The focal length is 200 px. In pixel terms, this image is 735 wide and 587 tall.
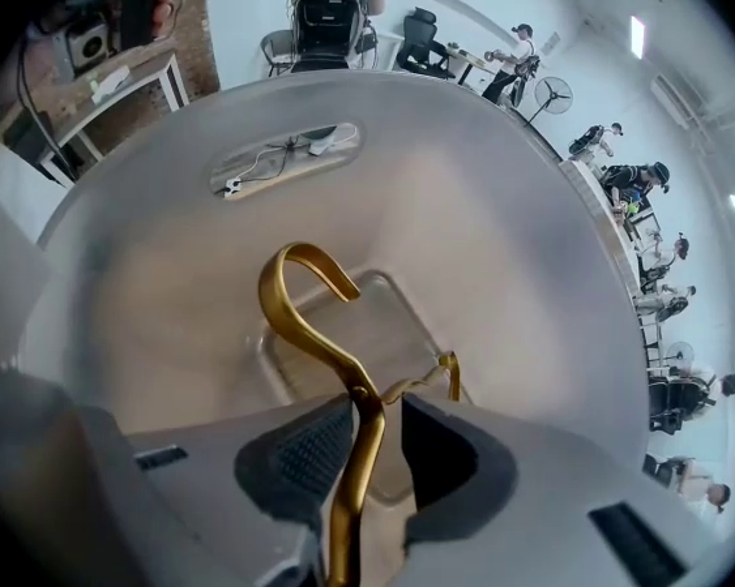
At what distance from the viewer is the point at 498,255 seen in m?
0.364

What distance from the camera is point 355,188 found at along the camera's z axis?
0.341m

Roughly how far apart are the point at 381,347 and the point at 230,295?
22.6 cm

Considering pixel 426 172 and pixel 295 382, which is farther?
pixel 426 172

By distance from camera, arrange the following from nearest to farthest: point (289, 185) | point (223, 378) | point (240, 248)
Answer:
point (223, 378) → point (240, 248) → point (289, 185)

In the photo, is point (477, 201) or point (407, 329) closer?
point (407, 329)

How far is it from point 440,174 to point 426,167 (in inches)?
1.45

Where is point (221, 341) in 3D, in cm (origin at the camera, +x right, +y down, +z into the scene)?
(-19.7, 6.2, 22.8)

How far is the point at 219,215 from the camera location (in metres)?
0.279

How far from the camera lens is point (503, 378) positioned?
273 millimetres

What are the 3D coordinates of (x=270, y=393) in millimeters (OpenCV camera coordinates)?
(-123, 125, 220)

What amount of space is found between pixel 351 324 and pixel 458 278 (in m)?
0.203

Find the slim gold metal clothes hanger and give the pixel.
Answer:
[354, 451]

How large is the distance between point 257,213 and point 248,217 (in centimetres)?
1.6

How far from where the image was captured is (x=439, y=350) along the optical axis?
0.277m

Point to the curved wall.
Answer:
[483,189]

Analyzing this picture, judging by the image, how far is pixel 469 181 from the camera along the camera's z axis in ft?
1.364

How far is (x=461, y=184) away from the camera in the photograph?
40.5 centimetres

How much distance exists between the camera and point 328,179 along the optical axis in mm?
337
